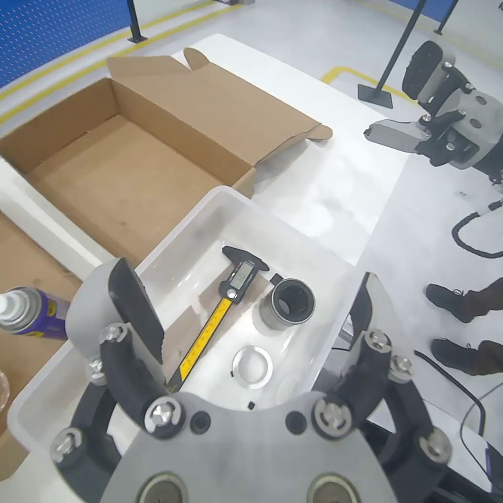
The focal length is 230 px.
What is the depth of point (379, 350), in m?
0.080
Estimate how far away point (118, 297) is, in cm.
9.4
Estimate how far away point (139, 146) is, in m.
0.399
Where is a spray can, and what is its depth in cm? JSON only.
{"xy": [26, 311], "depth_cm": 18.7}
